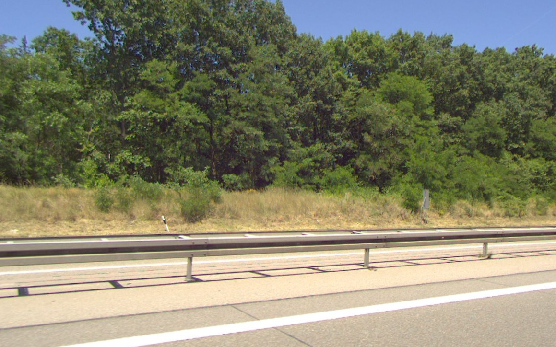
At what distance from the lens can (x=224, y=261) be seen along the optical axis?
10.7 meters

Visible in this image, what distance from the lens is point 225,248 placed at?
7.98 metres

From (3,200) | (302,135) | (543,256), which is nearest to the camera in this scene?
(543,256)

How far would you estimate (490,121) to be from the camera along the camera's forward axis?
6220 cm

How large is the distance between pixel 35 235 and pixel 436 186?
42.7m

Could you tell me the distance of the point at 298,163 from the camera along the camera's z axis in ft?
124

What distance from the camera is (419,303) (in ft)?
21.0

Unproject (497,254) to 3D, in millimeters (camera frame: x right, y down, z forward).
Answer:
(5670, 2015, 12179)

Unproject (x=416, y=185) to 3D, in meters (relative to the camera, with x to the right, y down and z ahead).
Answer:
(12.61, 1.07, 43.18)

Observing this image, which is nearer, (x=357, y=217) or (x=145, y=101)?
(x=357, y=217)

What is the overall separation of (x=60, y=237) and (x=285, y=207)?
26.3 metres

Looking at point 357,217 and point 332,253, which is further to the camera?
point 357,217

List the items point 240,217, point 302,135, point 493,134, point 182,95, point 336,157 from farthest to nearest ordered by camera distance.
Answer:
point 493,134 > point 336,157 > point 302,135 > point 182,95 > point 240,217

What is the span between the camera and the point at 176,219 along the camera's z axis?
28.6 m

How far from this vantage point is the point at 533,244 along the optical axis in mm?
15052

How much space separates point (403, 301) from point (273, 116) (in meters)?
34.6

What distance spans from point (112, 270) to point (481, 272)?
7.18 meters

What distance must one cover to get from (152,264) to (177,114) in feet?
95.9

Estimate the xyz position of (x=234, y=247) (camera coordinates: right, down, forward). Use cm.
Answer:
(-75, 122, 808)

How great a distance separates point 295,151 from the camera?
44.9m

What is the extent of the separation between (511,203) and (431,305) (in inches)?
1805

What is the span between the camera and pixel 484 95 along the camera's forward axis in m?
70.2

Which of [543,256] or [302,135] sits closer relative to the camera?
[543,256]
